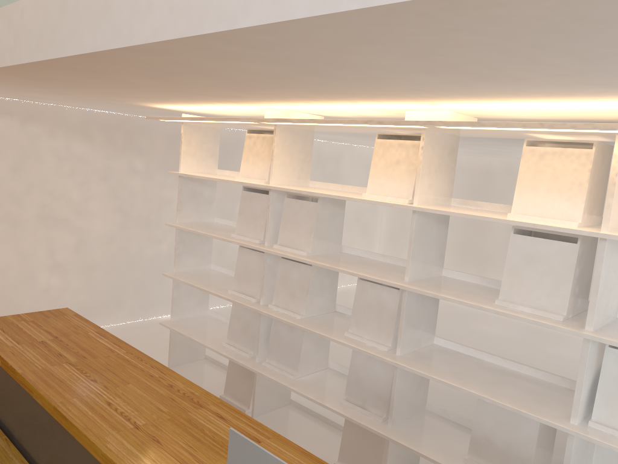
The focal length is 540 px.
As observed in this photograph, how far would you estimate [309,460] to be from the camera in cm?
174

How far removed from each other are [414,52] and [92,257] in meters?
3.93

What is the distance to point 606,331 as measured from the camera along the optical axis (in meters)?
1.78

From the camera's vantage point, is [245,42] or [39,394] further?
[39,394]

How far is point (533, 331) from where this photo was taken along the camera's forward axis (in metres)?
5.69

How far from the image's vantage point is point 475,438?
6.99 feet

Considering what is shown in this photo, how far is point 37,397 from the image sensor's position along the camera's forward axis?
206 cm

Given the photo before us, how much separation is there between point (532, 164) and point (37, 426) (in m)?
2.14

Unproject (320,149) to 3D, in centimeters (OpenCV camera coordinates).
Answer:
(14, -97, 628)

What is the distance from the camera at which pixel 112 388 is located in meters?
2.13

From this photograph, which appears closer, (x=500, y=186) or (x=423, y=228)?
(x=423, y=228)

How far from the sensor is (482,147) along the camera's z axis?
460cm

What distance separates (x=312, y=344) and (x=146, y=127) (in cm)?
274

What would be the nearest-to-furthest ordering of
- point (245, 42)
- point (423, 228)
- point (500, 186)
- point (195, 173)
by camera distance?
point (245, 42)
point (423, 228)
point (195, 173)
point (500, 186)

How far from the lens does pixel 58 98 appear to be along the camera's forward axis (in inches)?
135

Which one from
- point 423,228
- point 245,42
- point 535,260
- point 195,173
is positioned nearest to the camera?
point 245,42

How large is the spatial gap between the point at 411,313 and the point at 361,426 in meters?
0.55

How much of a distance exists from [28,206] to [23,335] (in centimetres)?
175

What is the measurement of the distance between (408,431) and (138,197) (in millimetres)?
3255

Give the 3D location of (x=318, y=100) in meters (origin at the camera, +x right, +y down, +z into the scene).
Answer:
(0.04, -0.55, 2.24)

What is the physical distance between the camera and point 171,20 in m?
1.25

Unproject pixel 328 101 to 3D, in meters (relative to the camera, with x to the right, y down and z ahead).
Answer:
(0.08, -0.54, 2.23)
